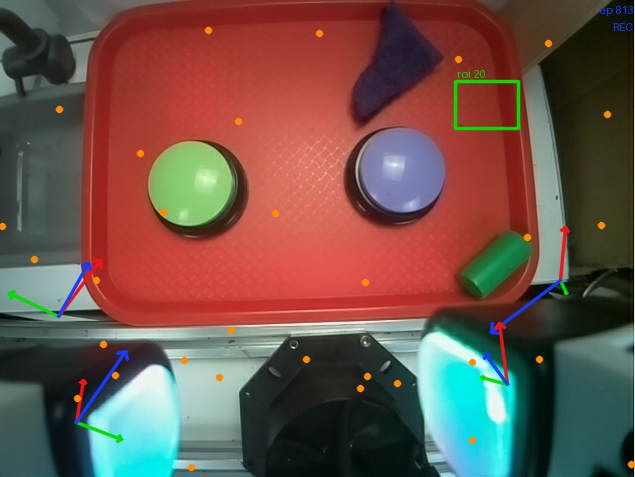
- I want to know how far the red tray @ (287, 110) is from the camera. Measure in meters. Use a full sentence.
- In this image, the depth of the red tray @ (287, 110) is roughly 0.302 m.
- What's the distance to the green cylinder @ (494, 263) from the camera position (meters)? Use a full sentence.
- From the viewpoint of this photo, the green cylinder @ (494, 263) is 0.269 m away.
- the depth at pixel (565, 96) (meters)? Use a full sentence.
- The camera sees pixel (565, 96) at a depth of 0.295 m.
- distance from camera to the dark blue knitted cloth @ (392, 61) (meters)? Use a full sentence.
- The dark blue knitted cloth @ (392, 61) sits 0.288 m from the camera.
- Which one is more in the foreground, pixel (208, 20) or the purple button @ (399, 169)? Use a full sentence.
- Out of pixel (208, 20) and the purple button @ (399, 169), closest to the camera is the purple button @ (399, 169).
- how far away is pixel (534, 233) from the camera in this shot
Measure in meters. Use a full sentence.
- In this image, the depth of pixel (534, 233) is roughly 0.280 m.
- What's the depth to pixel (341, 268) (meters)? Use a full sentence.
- Seen from the camera, pixel (341, 268) lies at a depth of 0.291 m.
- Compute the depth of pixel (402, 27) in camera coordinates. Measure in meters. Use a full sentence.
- The distance from the camera to pixel (402, 27) comes out to 0.286 m.
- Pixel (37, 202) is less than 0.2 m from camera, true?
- Nope.
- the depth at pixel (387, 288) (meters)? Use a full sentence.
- The estimated depth of pixel (387, 288) from the camera is 0.290 m.
